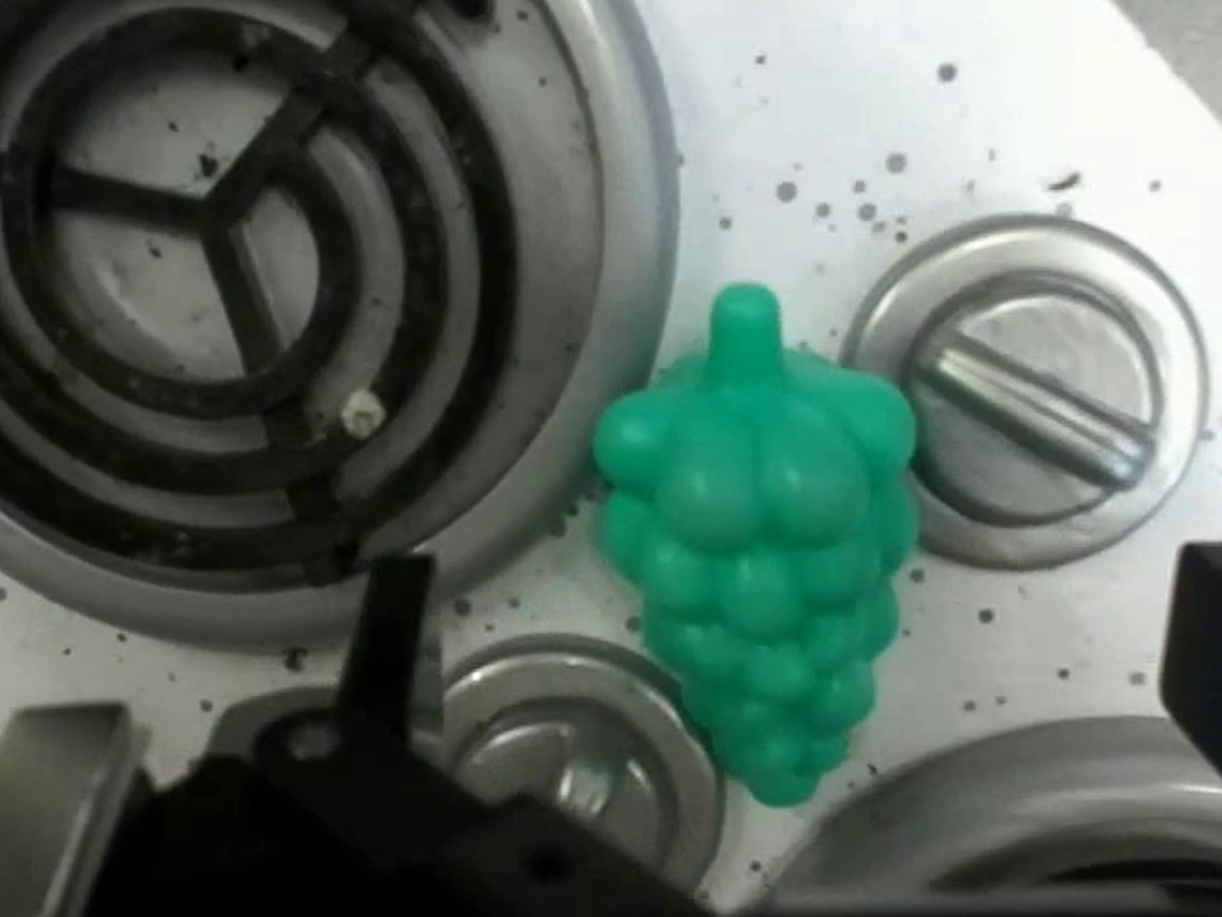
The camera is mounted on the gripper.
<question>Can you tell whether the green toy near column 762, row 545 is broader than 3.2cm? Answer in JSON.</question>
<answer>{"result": true}</answer>
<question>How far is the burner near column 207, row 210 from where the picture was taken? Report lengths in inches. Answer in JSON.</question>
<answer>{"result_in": 8.0}</answer>
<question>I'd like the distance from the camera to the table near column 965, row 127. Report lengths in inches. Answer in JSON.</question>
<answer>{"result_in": 7.8}</answer>
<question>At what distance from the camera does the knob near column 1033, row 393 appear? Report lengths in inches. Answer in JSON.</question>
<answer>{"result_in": 7.7}</answer>
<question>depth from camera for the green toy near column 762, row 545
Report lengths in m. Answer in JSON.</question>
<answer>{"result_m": 0.181}</answer>
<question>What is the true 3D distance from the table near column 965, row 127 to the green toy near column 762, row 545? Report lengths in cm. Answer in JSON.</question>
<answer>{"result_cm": 7.0}</answer>
